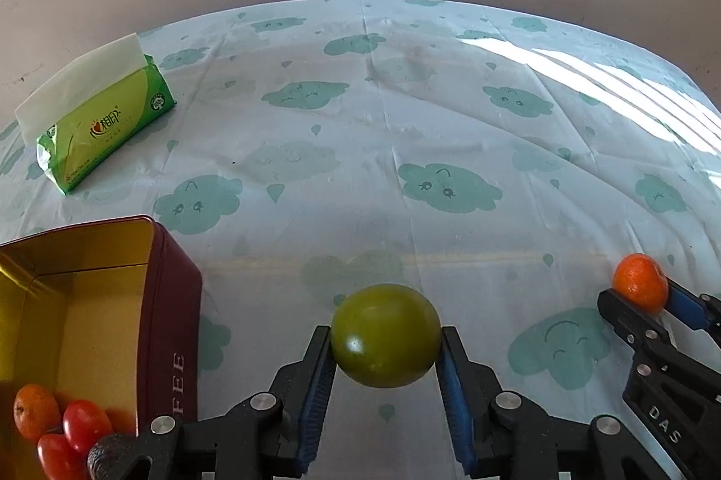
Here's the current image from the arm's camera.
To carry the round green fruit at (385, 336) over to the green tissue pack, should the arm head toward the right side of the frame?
No.
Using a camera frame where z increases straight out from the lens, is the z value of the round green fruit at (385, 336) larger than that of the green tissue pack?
No.
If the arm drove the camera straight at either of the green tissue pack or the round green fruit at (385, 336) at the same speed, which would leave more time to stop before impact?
The green tissue pack.
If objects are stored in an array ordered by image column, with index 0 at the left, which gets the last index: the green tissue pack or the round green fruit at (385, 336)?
The round green fruit.
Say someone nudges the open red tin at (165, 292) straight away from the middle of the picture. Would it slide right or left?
Left.
